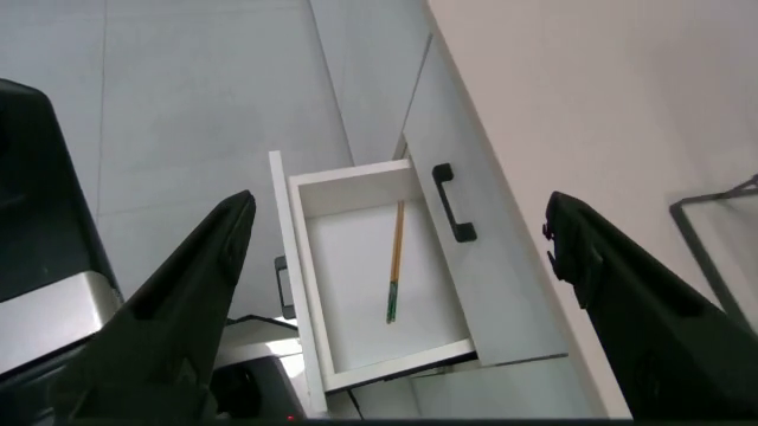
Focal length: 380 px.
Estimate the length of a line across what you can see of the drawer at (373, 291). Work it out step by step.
Actual size ≈ 32.6 cm
Edge pixels: (345, 168), (392, 374)
Apparent size = √((392 − 345)² + (374 − 168)²) = 211 px
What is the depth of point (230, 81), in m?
1.30
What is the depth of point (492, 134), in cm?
34.7
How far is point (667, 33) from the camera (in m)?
0.46
